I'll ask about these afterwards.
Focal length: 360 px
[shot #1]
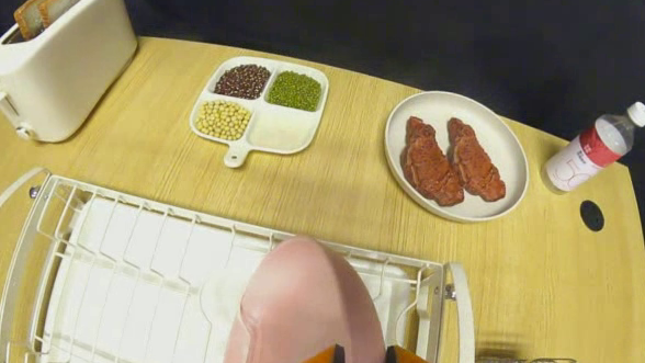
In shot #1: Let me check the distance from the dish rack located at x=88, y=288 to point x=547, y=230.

53.1 cm

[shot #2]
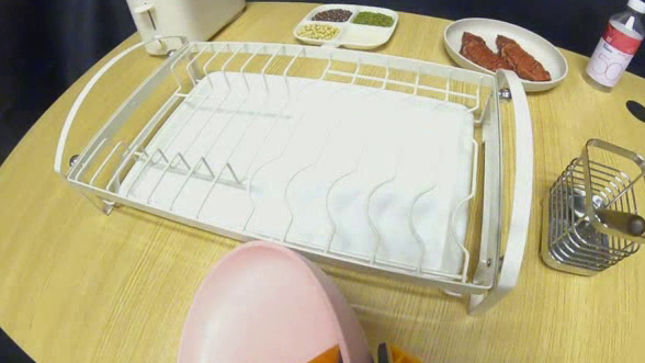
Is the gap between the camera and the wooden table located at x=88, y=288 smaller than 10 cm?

no

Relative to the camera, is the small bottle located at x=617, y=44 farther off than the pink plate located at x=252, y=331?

yes

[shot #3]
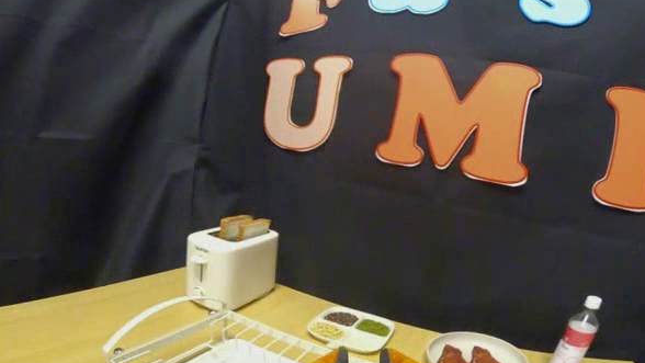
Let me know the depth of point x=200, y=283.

63.9 cm

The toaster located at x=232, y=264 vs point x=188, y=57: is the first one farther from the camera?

no

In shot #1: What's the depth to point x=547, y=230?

38.9 cm

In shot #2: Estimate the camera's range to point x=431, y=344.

23.6 cm

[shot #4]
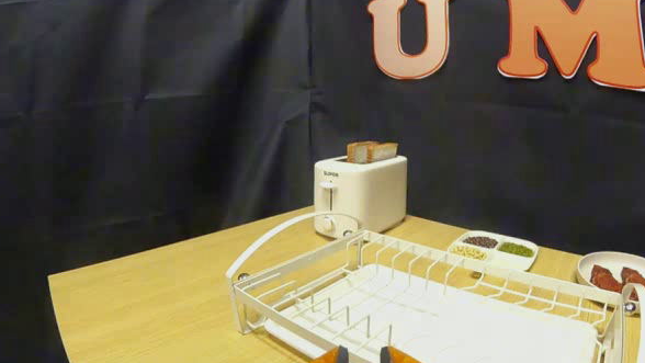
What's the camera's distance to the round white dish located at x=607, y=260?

47.2 cm

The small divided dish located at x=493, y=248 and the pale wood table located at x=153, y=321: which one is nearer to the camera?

the pale wood table

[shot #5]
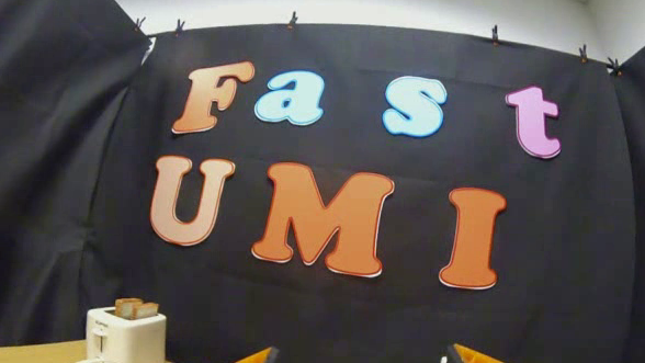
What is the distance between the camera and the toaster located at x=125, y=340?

57.8 cm

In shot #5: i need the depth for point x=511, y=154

89.0 cm

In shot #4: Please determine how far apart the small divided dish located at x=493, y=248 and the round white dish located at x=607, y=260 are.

22.3 cm

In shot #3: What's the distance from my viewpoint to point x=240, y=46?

113.8 cm

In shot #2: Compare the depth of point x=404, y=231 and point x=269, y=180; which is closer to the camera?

point x=404, y=231

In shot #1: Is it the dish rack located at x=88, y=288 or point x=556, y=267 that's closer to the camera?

the dish rack located at x=88, y=288

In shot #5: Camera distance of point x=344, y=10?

140.5 cm

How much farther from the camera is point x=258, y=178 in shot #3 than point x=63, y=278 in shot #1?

77.3 cm

